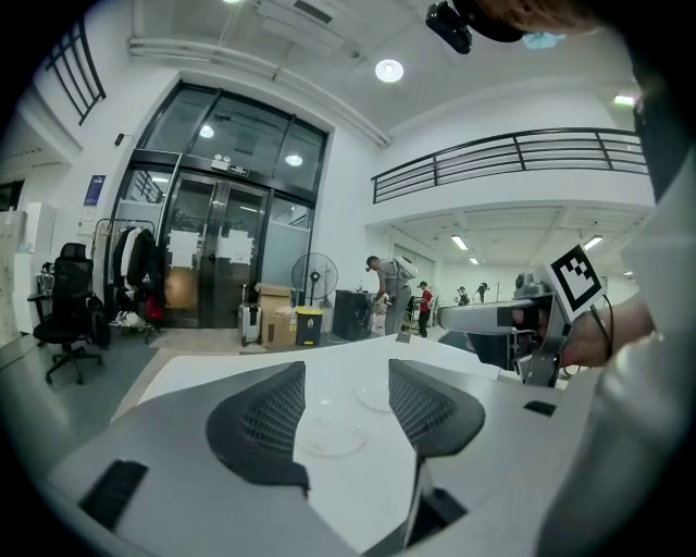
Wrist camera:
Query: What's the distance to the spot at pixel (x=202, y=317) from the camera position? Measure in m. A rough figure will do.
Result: The range from the camera to the spot at pixel (x=202, y=317) is 2.1 m.
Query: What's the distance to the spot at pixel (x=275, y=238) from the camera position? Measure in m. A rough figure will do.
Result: The range from the camera to the spot at pixel (x=275, y=238) is 2.8 m.
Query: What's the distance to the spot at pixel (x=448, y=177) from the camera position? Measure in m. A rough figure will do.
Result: The range from the camera to the spot at pixel (x=448, y=177) is 2.4 m.
